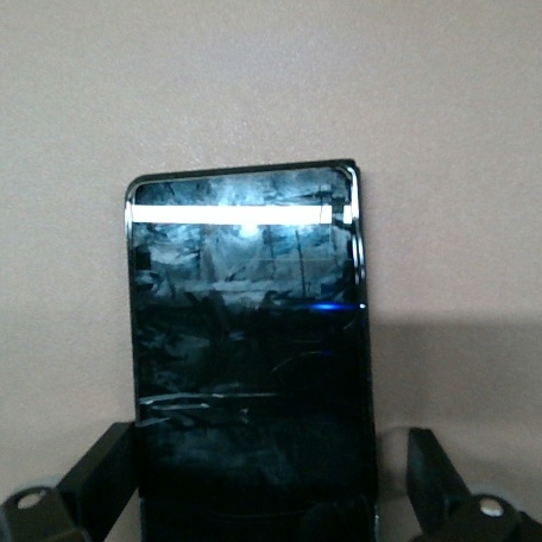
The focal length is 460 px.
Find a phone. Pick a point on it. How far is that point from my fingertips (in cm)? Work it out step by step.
Where the fingertips would meet: at (277, 436), depth ≈ 16.4 cm
Phone: at (254, 430), depth ≈ 13.8 cm
Forward = object depth − fingertip depth = 13.8 − 16.4 = -2.6 cm
Right of the fingertips ≈ -0.5 cm
Down from the fingertips ≈ -1.1 cm
Distance = √(forward² + right² + down²) = √((-2.6)² + (-0.5)² + (-1.1)²) = 2.9 cm
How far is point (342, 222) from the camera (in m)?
0.137
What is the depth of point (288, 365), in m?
0.138
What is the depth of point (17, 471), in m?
0.150
